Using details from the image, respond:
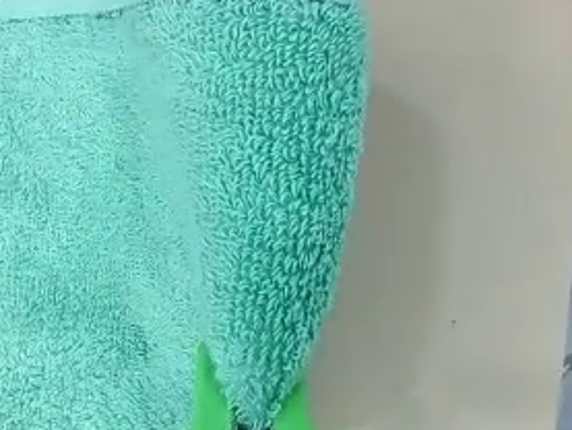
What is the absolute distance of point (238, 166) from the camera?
0.13 meters

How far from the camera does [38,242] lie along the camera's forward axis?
0.611 feet

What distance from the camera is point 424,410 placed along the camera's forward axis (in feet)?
0.82

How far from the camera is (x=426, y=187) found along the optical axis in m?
0.22

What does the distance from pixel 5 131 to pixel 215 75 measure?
0.08 m

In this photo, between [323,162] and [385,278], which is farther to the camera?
[385,278]

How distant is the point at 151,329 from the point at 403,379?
0.10 m

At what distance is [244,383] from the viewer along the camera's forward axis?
0.13 meters

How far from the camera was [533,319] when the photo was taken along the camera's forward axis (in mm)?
239

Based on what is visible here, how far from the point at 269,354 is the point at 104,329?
2.71 inches

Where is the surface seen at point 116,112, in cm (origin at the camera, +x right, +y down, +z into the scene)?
(-4.2, -2.5, 18.2)

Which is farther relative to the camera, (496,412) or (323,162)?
(496,412)

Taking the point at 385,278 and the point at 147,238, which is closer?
the point at 147,238

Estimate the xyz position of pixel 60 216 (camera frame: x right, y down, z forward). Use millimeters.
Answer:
(-57, 0, 186)

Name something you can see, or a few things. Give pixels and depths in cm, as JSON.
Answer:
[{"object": "folded towel", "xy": [104, 211], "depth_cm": 18.4}]

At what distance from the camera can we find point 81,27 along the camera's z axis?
0.19 m

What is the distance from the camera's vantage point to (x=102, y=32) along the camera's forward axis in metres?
0.18

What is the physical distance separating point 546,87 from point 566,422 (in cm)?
125.9
